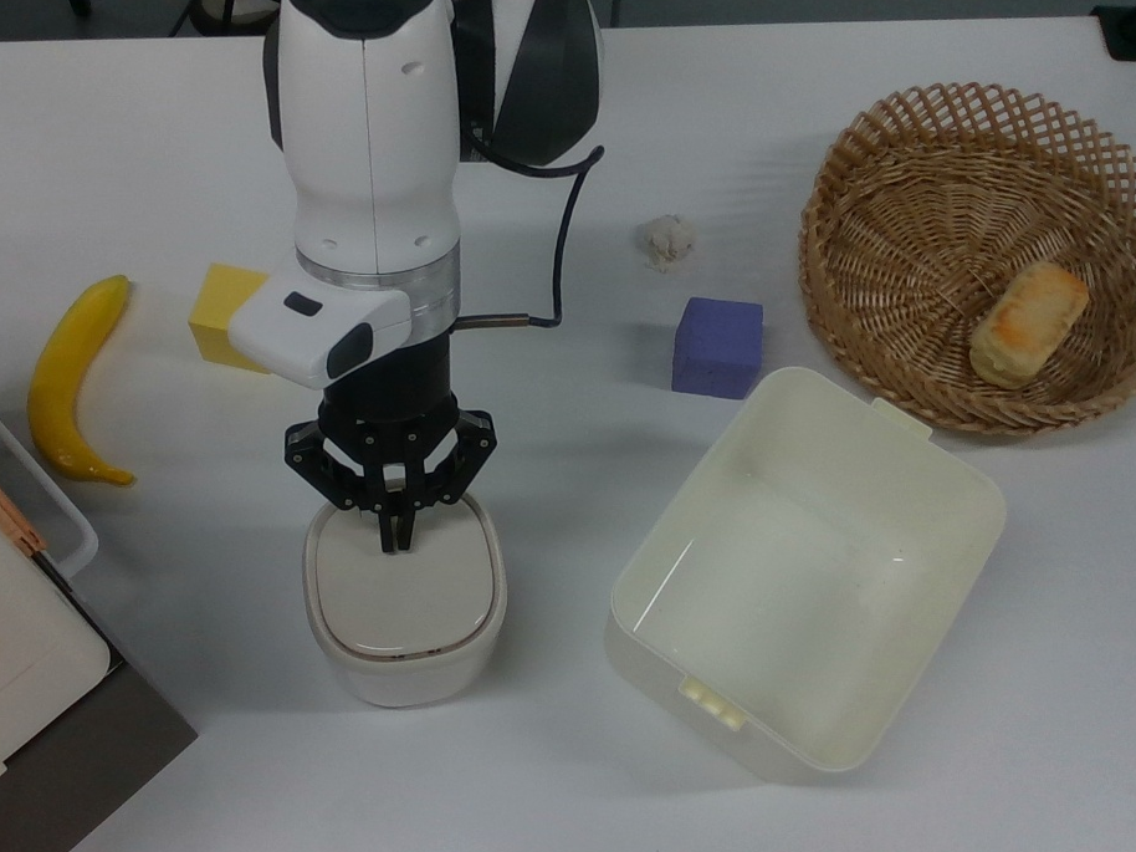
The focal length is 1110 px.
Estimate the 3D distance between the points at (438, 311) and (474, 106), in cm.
11.0
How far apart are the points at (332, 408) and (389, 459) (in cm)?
5.6
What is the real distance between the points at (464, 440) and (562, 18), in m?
0.247
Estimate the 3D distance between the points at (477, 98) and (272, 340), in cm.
16.8
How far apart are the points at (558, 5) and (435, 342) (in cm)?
18.7
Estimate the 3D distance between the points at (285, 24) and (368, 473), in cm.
26.8
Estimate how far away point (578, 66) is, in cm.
58.2
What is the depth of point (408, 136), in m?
0.509
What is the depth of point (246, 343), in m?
0.556
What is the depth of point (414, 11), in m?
0.489
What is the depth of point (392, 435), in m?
0.658
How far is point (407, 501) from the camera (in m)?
0.693
